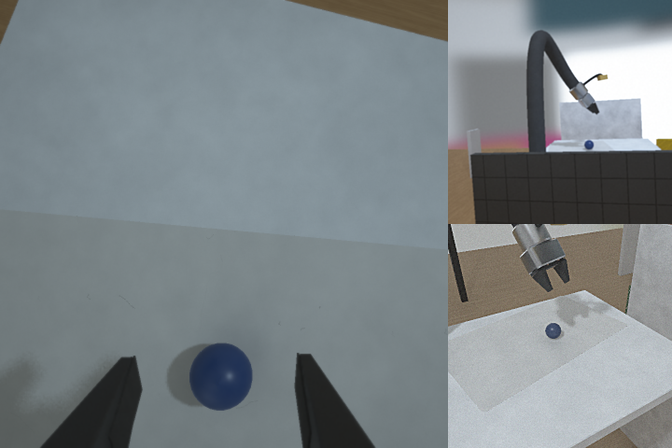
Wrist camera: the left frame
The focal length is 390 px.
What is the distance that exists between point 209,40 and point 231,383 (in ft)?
0.860

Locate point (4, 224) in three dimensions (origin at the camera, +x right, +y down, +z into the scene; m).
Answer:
(-0.171, 0.000, 0.319)

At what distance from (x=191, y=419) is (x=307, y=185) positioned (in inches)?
7.60

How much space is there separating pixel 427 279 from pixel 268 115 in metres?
0.174

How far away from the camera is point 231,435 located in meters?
0.280

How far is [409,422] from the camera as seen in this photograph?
26.8cm

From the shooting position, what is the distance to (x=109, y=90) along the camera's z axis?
1.066 feet

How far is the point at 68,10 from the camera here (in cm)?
33.8

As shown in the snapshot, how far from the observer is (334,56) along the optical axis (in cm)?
30.9

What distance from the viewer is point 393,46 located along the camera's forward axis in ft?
1.001

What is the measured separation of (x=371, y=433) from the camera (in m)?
0.270

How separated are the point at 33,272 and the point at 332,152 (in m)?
0.249

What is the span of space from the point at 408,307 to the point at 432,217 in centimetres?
7.0

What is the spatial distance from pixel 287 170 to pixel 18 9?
0.267m

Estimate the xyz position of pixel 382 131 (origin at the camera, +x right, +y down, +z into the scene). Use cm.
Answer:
(12.4, -7.2, 29.7)

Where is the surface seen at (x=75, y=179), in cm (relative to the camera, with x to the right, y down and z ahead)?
(-11.7, -3.5, 31.8)

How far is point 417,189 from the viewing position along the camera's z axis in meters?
0.289

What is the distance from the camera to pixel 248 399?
0.926ft
